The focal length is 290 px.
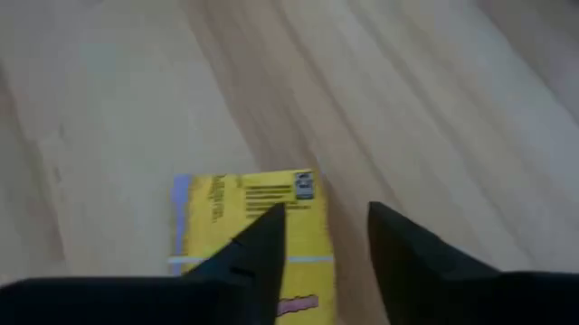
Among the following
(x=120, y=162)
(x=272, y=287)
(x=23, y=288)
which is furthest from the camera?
(x=120, y=162)

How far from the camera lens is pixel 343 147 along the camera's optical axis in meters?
0.148

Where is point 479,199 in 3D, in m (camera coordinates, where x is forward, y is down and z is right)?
(0.136, 0.016, 0.087)

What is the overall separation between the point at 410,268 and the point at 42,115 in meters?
0.209

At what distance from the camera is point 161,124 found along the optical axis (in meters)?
0.161

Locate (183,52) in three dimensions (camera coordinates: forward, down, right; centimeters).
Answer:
(17.0, -6.5, -6.3)

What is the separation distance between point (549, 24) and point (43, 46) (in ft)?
0.948

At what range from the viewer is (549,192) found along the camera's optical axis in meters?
0.133

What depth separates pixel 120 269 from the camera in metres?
0.146

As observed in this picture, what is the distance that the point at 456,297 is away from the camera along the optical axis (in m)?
0.053

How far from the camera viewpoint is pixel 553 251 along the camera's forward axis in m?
0.128

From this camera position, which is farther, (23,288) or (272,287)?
(272,287)

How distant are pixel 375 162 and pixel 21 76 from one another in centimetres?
21.6

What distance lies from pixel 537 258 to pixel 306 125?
0.394 ft

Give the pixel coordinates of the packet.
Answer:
[241,225]

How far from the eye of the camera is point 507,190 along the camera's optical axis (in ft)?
0.443

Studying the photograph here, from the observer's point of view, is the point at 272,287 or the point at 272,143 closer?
the point at 272,287

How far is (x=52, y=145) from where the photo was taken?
6.54 inches
